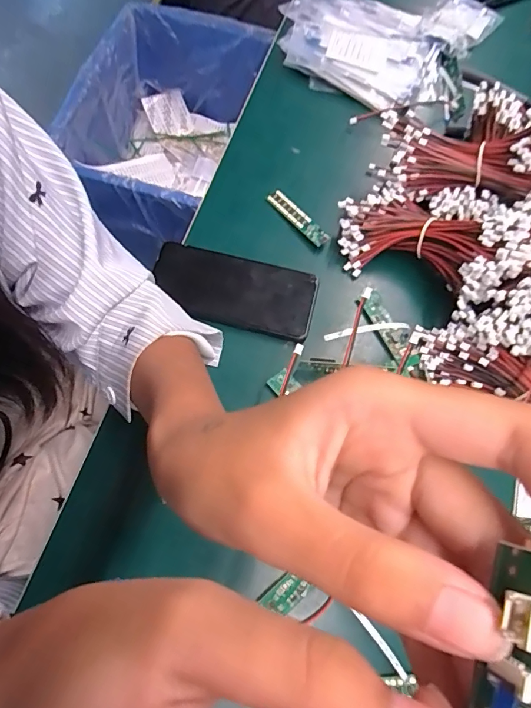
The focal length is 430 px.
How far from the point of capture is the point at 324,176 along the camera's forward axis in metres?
0.479

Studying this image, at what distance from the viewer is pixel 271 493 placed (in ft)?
0.337

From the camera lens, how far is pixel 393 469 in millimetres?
112

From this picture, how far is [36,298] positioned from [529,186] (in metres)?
0.426

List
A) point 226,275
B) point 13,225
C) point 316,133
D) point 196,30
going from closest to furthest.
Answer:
point 13,225 → point 226,275 → point 316,133 → point 196,30

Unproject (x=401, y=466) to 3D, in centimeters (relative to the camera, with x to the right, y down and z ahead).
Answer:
(3.5, 3.0, 11.1)

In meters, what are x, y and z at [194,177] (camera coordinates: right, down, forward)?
(-0.135, -0.323, 0.843)

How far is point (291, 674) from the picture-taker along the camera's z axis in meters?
0.074

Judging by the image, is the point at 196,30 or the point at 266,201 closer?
the point at 266,201

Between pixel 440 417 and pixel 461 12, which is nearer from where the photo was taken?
pixel 440 417

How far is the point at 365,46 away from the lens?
0.536 meters

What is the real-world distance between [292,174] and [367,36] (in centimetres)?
20.6

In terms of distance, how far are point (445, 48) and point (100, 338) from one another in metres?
0.537

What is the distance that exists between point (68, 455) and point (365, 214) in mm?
384

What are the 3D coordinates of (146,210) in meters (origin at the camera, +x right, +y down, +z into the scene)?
(-0.179, -0.208, 0.667)

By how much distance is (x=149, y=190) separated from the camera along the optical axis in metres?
0.650

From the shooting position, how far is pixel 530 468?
90 mm

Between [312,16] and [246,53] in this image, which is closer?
[312,16]

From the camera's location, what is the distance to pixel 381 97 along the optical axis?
0.518 metres

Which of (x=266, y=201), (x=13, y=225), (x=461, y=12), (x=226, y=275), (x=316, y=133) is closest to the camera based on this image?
(x=13, y=225)

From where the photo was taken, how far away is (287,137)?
0.511 metres

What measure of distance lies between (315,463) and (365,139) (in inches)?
19.31

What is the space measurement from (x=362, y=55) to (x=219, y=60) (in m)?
0.403
